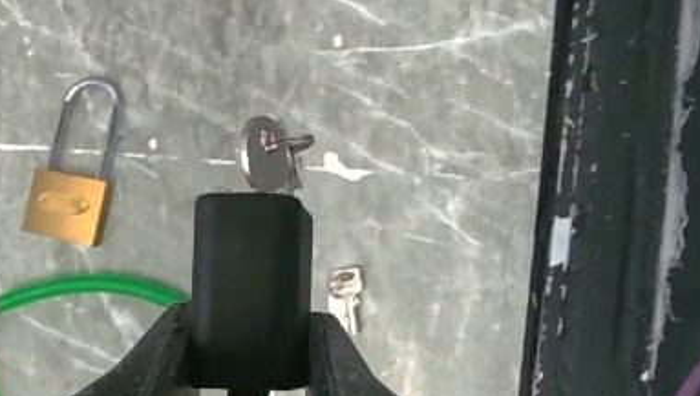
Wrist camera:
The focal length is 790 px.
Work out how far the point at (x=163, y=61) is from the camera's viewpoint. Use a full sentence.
The camera's distance to the point at (x=163, y=61) comes out to 21.3 in.
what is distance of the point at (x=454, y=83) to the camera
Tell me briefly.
The point at (x=454, y=83) sits 19.9 in from the camera.
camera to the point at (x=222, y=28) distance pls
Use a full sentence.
As far as I can tell, the point at (x=222, y=28) is 21.2 in from the camera.
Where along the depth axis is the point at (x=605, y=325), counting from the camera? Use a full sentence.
The picture puts the point at (x=605, y=325) at a depth of 18.4 in.
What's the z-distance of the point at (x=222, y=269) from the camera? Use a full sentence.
Along the camera's viewing axis, the point at (x=222, y=269) is 4.7 in out.
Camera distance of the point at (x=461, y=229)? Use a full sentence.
Seen from the camera, the point at (x=461, y=229) lies at a depth of 19.4 in.
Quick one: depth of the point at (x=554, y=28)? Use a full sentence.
The picture puts the point at (x=554, y=28) at a depth of 19.6 in.
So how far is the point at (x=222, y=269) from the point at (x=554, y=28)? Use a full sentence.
The straight-line distance between the point at (x=222, y=269) and the point at (x=554, y=28) is 16.5 in.
